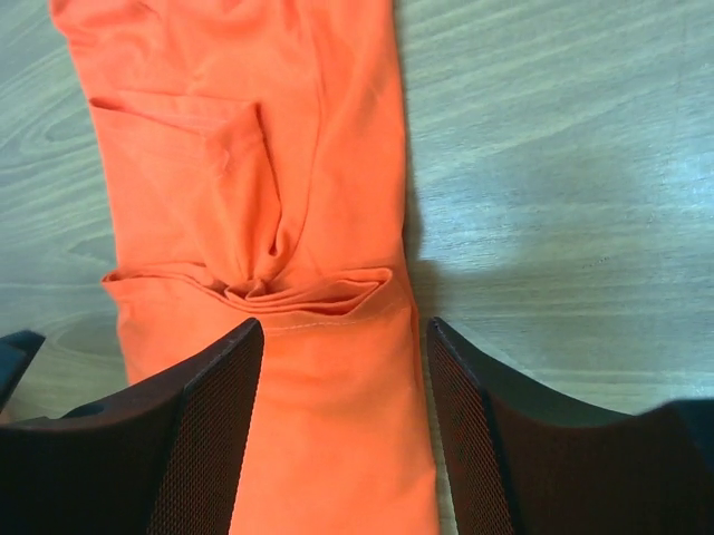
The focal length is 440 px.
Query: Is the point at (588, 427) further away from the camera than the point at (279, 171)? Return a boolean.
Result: False
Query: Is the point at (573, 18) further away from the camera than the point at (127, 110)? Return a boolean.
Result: False
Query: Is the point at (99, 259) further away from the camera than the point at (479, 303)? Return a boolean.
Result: True
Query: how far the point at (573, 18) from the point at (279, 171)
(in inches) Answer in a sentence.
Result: The 3D distance between the point at (573, 18) and the point at (279, 171) comes to 5.7 in.
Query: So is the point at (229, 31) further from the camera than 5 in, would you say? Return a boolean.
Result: True
